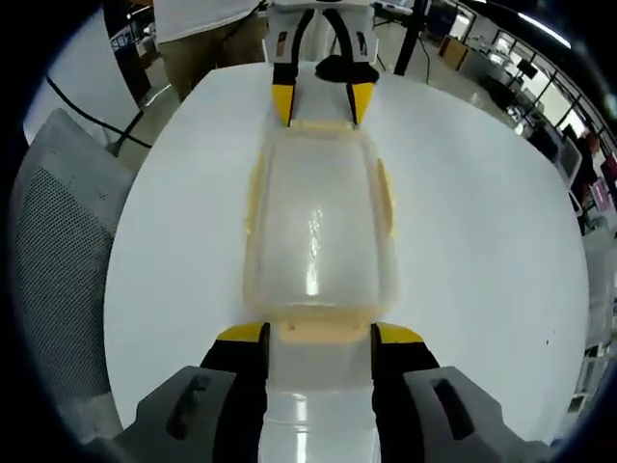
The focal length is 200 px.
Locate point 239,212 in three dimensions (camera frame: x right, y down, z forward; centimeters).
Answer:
(-6.4, -1.8, 16.0)

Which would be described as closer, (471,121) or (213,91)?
(213,91)

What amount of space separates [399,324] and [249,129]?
237mm

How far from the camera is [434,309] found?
141 millimetres

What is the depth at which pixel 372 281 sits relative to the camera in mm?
146

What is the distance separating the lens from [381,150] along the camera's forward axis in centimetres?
19.4

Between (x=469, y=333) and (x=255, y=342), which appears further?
(x=469, y=333)

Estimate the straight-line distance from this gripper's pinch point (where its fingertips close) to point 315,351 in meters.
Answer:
0.03

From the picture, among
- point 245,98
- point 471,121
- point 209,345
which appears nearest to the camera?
point 209,345

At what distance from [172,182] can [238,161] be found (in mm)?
77

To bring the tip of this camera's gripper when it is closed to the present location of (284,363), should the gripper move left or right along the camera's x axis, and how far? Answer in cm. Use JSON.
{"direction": "left", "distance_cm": 3.4}

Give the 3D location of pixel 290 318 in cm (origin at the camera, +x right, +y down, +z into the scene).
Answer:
(-1.8, 5.7, 13.1)

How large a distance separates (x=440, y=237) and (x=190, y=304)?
0.22 m

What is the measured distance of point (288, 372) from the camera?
0.392 ft

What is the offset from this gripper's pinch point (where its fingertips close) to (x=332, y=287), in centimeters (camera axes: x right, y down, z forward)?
(0.0, -1.8, 1.5)

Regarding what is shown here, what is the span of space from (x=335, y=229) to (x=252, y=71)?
1.044 ft

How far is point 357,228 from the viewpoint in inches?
6.32

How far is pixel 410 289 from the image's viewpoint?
146mm

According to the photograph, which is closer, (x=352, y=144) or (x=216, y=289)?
(x=216, y=289)

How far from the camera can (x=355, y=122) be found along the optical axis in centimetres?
18.7

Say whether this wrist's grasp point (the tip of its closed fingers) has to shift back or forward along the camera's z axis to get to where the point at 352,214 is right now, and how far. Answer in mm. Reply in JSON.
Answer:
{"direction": "forward", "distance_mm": 37}

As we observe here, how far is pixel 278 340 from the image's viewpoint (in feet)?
0.42

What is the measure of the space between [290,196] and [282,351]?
121 mm

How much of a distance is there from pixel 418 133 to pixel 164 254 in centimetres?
31.0

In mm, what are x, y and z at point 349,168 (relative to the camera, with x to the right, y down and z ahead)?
(30, -62, 182)

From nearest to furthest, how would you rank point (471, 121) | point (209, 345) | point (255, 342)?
point (255, 342), point (209, 345), point (471, 121)

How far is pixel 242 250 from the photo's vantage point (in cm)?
14.9
